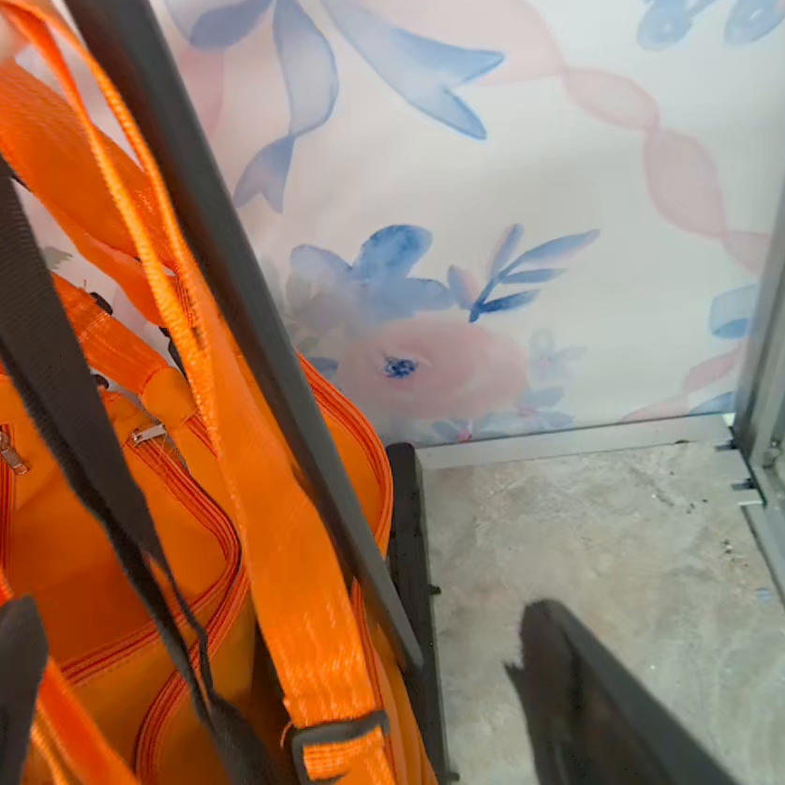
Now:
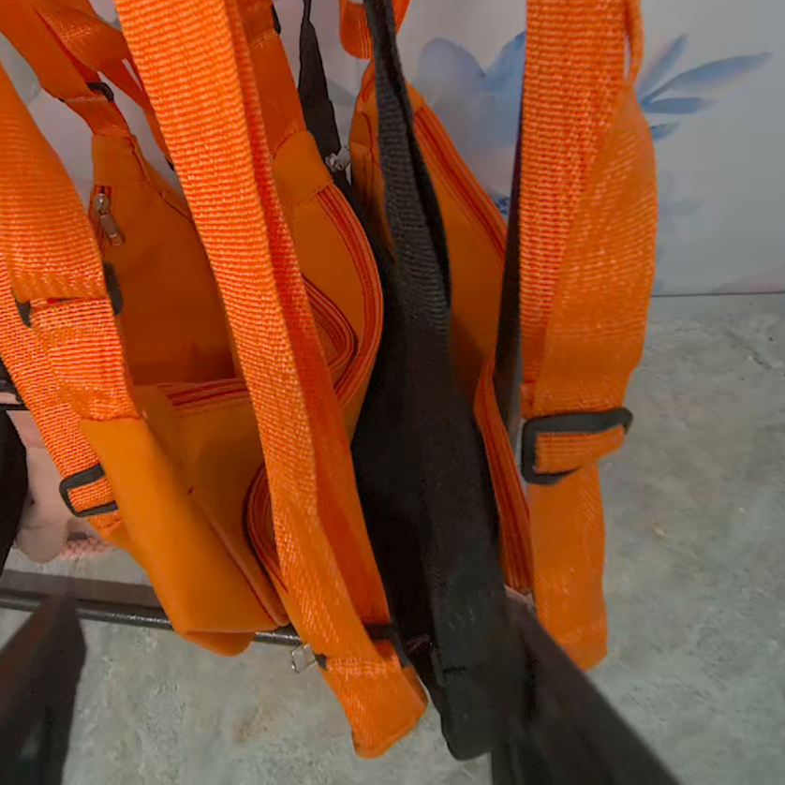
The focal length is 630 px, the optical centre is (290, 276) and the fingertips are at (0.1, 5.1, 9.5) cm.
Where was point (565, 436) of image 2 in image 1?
[326, 746]
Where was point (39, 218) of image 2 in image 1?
out of view
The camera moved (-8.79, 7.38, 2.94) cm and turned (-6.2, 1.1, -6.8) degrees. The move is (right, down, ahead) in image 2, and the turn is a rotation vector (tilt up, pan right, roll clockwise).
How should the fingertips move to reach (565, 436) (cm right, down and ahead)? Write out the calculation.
Same point in image 1: (326, 746)
Lens distortion: small
Corrected for the turn = (326, 746) rotated by (6.2, -1.1, 6.8) degrees = (264, 648)
Disparity in x = 264 - 565 = -301 px
Pixels from centre = 264 - 290 = -26 px
Depth = (focal length * move right - pixels from centre * move ahead) / disparity = (630 * (-8.79) - (-26) * 2.94) / (-301) = (-5537.7 - (-76.44)) / (-301) = -5461.26 / (-301) = 18.1 cm
Right of the camera: about 7.9 cm
Down from the camera: about 4.3 cm
From the fingertips = (right, down, depth) - fingertips = (7.9, 4.3, 18.1) - (0.1, 5.1, 9.5) = (7.8, -0.8, 8.6) cm
Between the fingers? no
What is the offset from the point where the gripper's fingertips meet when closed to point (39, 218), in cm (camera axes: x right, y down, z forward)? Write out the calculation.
Same point in image 1: out of view, so can't triangulate
Depth by eye: about 17.4 cm
Right of the camera = (x - centre x) * depth / focal length = (39 - 290) * 17.4 / 630 = -6.9 cm
Down from the camera = (y - centre y) * depth / focal length = (218 - 276) * 17.4 / 630 = -1.6 cm
From the fingertips = (right, down, depth) - fingertips = (-6.9, -1.6, 17.4) - (0.1, 5.1, 9.5) = (-7.0, -6.7, 7.9) cm
Between the fingers? no
